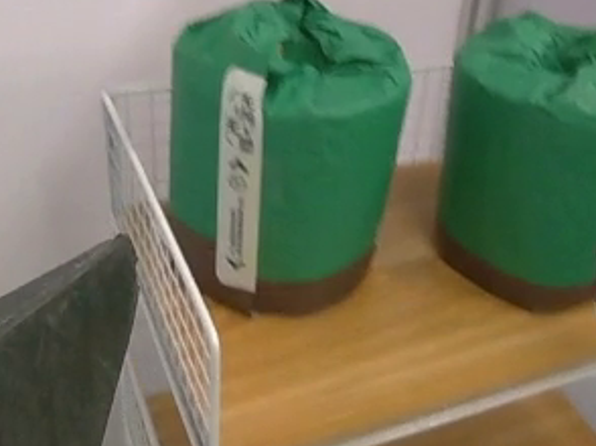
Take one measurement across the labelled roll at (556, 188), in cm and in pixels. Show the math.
Physical span: about 14.8 cm
Endpoints: (531, 309), (590, 29)
Span in pixels = sqrt((590 - 531)^2 + (309 - 29)^2) = 286 px
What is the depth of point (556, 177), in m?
0.371
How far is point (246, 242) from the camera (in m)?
0.356
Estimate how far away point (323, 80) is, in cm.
34.9
